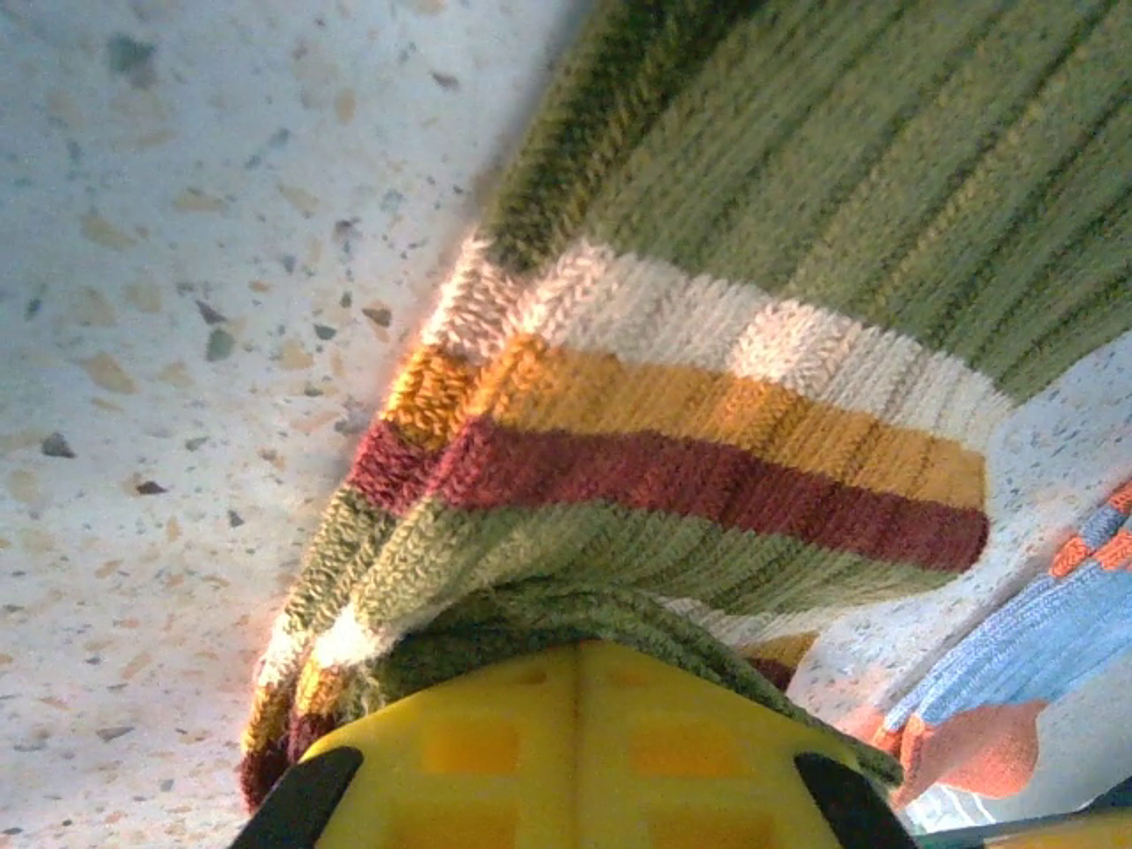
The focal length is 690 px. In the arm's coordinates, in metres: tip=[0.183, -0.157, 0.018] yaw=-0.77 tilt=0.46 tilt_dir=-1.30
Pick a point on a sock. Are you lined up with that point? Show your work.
Sock: at (756, 292)
Going straight down, the gripper lands at: (544, 609)
Gap right in the image ~ 0.022 m
Gap up in the image ~ 0.051 m
Image right, in the arm's axes = (cos(yaw), sin(yaw)) = (cos(-0.77), sin(-0.77)) = (0.718, -0.696)
Image up, in the arm's axes = (-sin(yaw), cos(yaw)) = (0.696, 0.718)
Move = gap right * image right + gap up * image up = 0.022 * (0.718, -0.696) + 0.051 * (0.696, 0.718) = (0.051, 0.021) m
Target = tip + move = (0.183, -0.157) + (0.051, 0.021) = (0.234, -0.136) m
Distance to move = sqrt(0.051**2 + 0.021**2) = 0.055 m
Lined up (within 0.02 m)? 0.055 >= 0.02, so no
